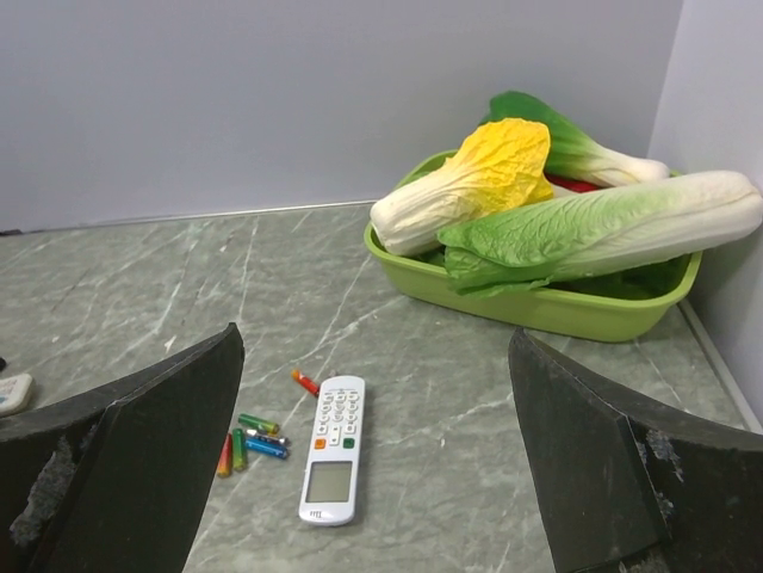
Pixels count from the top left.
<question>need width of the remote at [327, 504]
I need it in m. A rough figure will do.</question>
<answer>0.05 m</answer>
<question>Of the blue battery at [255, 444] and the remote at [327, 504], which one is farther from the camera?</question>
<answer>the blue battery</answer>
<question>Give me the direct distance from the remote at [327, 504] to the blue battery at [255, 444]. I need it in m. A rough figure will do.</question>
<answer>0.10 m</answer>
